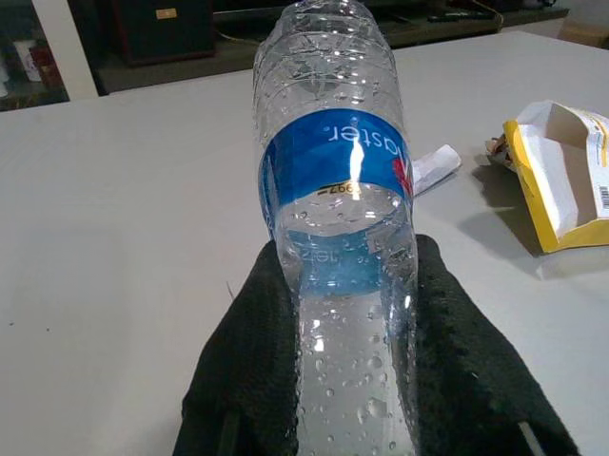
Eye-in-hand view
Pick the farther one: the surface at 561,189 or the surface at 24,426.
The surface at 561,189, by depth.
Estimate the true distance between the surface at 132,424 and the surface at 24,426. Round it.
I get 0.05 meters.
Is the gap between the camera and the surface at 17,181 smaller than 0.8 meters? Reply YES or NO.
YES
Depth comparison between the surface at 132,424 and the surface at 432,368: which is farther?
The surface at 132,424 lies farther out.
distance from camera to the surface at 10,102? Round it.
It's 0.86 meters away.
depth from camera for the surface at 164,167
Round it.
The depth is 0.38 meters.
